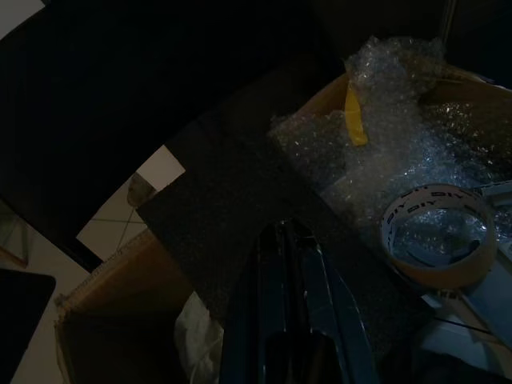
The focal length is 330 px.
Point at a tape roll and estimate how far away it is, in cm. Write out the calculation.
Position in the image: (433, 196)
Edges: (438, 184), (438, 288)
Span in the image = 288 - 184 = 104 px
Physical span ~ 8.6 cm
Depth = focal length * physical span / span in the image = 330 * 8.6 / 104 = 27.3 cm
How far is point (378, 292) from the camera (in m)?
0.249
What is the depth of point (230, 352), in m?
0.068
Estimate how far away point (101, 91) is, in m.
0.346
